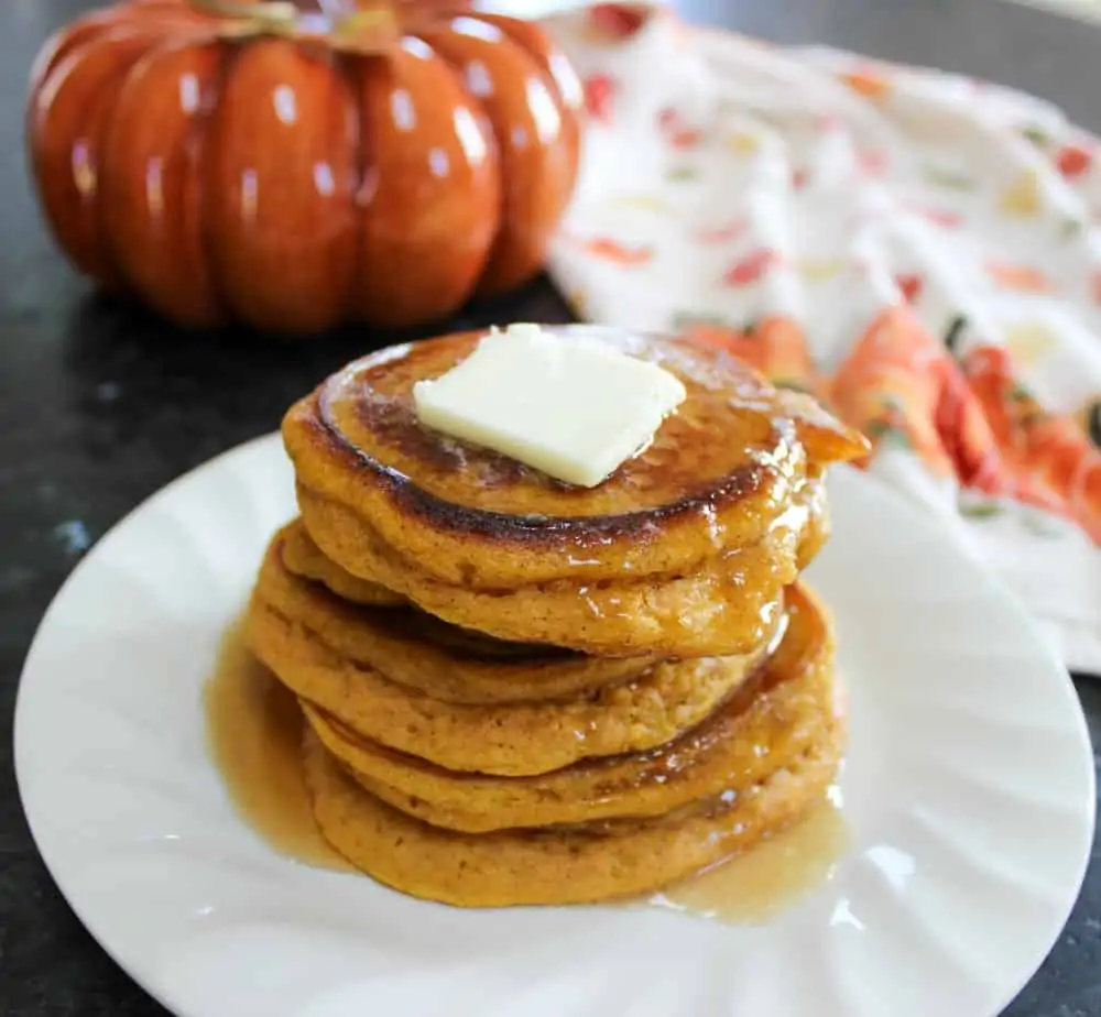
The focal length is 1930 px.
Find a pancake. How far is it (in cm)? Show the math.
Position in the image: (537, 512)
Opposite edges: (300, 481), (863, 450)
Size in pixels = sqrt((863 - 300)**2 + (481 - 450)**2) = 564 px
True size ~ 10.4 cm
Depth = focal length * true size / size in pixels = 1930 * 10.4 / 564 = 35.6 cm
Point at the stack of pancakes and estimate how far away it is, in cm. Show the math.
Position in the image: (552, 634)
Opposite edges: (252, 647), (829, 625)
Size in pixels = sqrt((829 - 252)**2 + (647 - 625)**2) = 577 px
True size ~ 10.8 cm
Depth = focal length * true size / size in pixels = 1930 * 10.8 / 577 = 36.1 cm
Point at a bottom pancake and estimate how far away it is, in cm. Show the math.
Position in the image: (558, 845)
Opposite edges: (338, 850), (822, 793)
Size in pixels = sqrt((822 - 338)**2 + (850 - 793)**2) = 487 px
True size ~ 9.2 cm
Depth = focal length * true size / size in pixels = 1930 * 9.2 / 487 = 36.5 cm
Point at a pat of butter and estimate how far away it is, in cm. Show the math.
Position in the image: (552, 402)
Opposite edges: (413, 391), (675, 408)
Size in pixels = sqrt((675 - 413)**2 + (408 - 391)**2) = 263 px
True size ~ 4.9 cm
Depth = focal length * true size / size in pixels = 1930 * 4.9 / 263 = 36.0 cm
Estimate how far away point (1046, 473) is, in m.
0.507
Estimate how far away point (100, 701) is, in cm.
37.3
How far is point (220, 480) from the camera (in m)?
0.438
